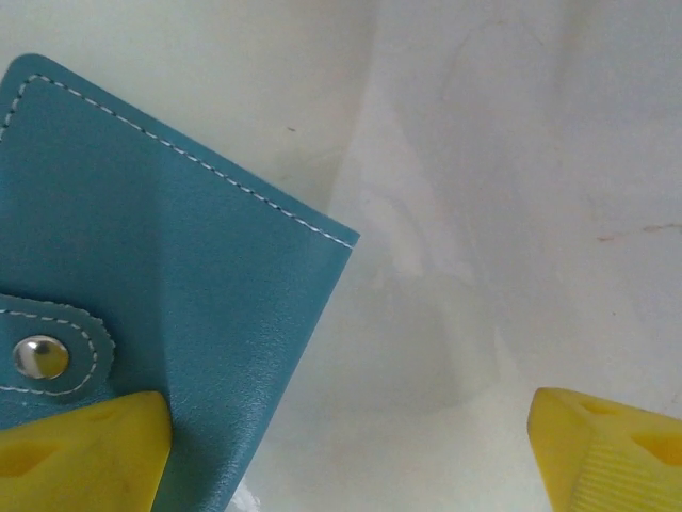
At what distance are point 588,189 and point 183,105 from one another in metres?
0.100

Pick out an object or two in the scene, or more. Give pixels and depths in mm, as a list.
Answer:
- teal snap wallet [161,268]: 87 mm

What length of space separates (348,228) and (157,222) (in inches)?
1.58

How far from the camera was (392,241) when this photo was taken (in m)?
0.103

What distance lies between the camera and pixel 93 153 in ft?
0.271

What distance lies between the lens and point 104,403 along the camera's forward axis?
84 mm

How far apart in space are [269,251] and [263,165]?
0.021 metres

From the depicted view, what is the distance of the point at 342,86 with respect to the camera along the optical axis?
9.7 cm

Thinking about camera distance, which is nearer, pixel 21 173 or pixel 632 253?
pixel 21 173

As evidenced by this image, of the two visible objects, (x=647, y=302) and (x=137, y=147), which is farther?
(x=647, y=302)

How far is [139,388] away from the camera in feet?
0.294

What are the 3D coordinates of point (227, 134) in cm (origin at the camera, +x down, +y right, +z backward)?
(-2.7, -2.6, -9.5)

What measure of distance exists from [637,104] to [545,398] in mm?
77

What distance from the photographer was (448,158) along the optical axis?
0.102 m

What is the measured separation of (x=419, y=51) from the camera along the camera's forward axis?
0.097 m

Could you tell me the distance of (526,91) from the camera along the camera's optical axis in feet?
0.331

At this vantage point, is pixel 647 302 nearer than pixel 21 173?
No

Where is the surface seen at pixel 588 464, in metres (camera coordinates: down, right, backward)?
(0.037, 0.043, -0.072)
